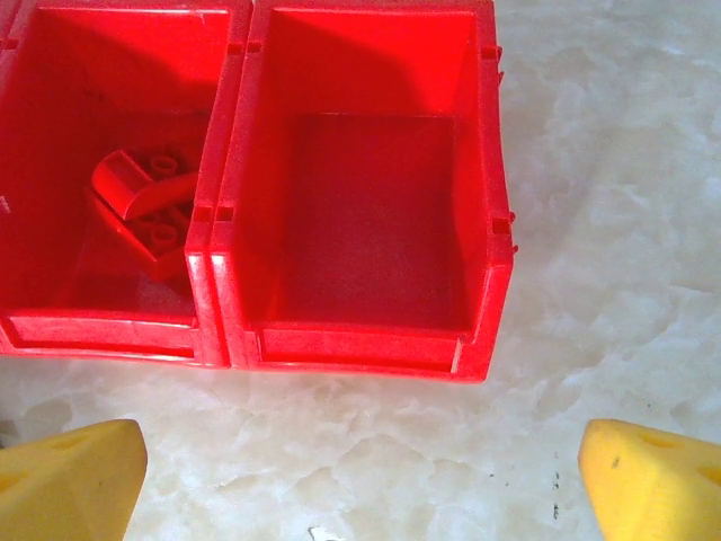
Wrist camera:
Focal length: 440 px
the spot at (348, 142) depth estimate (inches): 11.0
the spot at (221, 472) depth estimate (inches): 8.8
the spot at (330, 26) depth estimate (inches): 8.8
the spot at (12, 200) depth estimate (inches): 8.4
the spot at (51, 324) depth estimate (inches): 8.2
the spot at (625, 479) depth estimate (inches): 3.1
